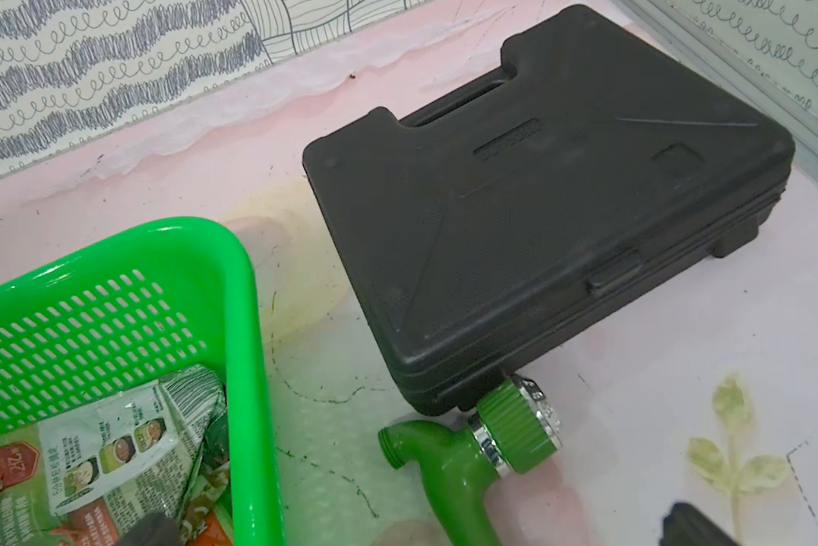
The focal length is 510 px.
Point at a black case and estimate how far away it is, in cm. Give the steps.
Location: (543, 207)
Edges: (355, 293), (731, 95)
Apparent span = √((731 − 355)² + (293 − 95)²) = 425 px
Real span ≈ 22.6 cm
Depth = focal length × real span ÷ apparent span = 510 × 22.6 ÷ 425 = 27.1 cm
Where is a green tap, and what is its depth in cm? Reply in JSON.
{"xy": [478, 508], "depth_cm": 23.0}
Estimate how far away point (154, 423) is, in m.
0.281
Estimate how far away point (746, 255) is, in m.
0.291
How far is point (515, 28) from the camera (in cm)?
48.5
